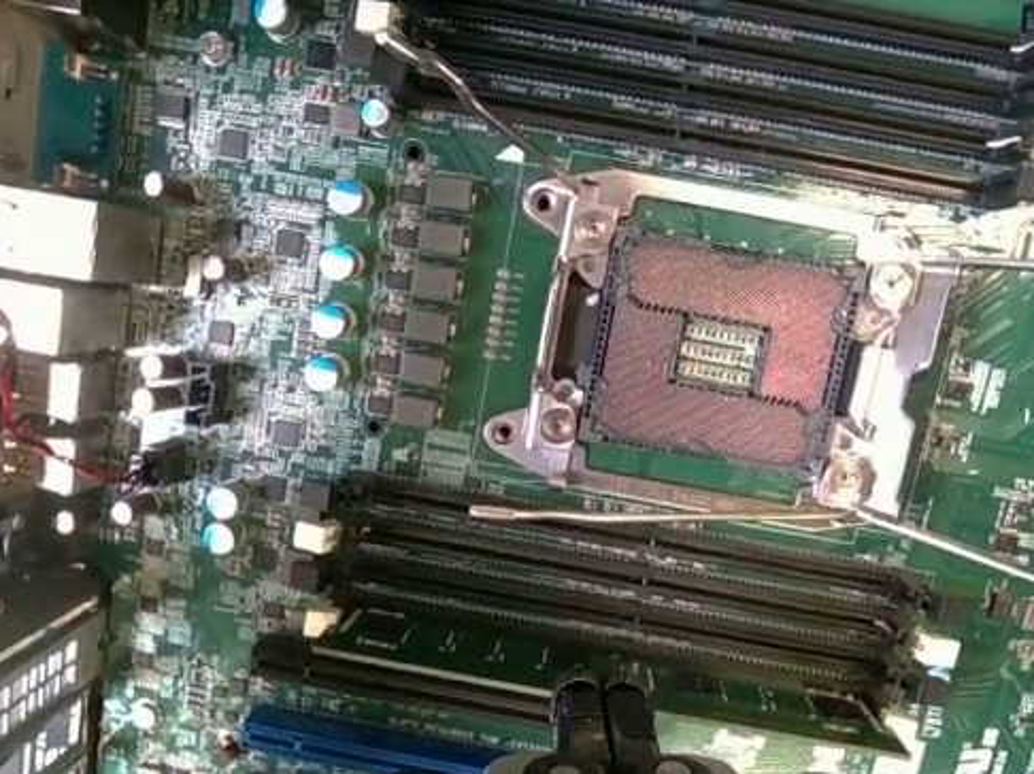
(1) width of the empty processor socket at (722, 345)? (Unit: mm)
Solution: around 58 mm
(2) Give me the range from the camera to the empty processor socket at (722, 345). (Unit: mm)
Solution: around 200 mm
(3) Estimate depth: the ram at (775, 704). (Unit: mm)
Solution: around 195 mm
